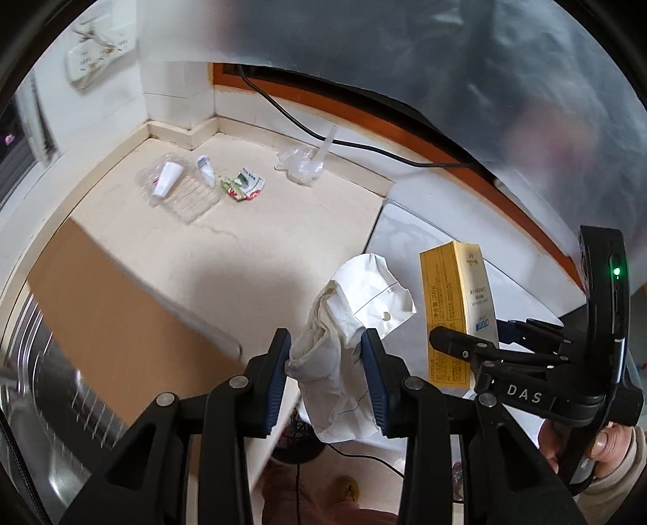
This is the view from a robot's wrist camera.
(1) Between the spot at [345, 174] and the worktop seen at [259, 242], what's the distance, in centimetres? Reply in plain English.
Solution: Estimated: 21.7 cm.
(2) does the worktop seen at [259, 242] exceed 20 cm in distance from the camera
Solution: yes
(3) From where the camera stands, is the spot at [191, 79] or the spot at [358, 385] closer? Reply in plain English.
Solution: The closer one is the spot at [358, 385].
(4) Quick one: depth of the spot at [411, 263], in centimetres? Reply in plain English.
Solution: Around 40.1 cm.
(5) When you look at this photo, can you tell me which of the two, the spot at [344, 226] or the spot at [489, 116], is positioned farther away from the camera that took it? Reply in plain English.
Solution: The spot at [344, 226] is deeper.
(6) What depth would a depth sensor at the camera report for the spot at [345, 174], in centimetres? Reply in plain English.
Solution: 44.4 cm or so.
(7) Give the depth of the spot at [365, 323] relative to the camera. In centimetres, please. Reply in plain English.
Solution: About 13.2 cm from the camera.
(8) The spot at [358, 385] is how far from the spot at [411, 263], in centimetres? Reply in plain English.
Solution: Around 32.2 cm.
